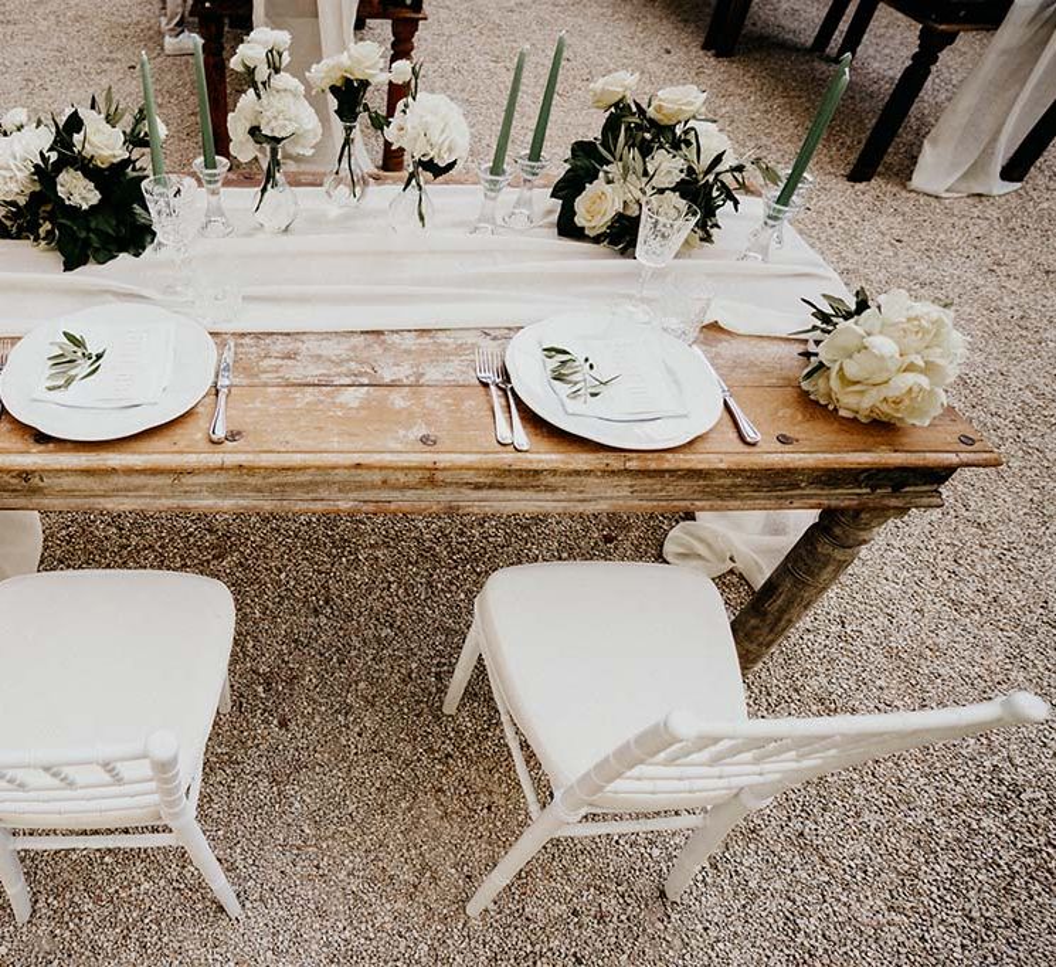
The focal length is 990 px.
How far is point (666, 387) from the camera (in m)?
1.388
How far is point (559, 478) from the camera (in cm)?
131.8
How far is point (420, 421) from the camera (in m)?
1.318
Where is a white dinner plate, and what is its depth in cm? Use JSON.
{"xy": [608, 428], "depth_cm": 132.0}
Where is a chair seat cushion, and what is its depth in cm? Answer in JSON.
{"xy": [604, 654], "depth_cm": 138.1}
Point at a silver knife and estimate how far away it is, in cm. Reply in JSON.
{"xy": [221, 394], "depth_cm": 130.4}
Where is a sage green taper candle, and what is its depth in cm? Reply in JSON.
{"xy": [817, 129], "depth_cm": 154.7}
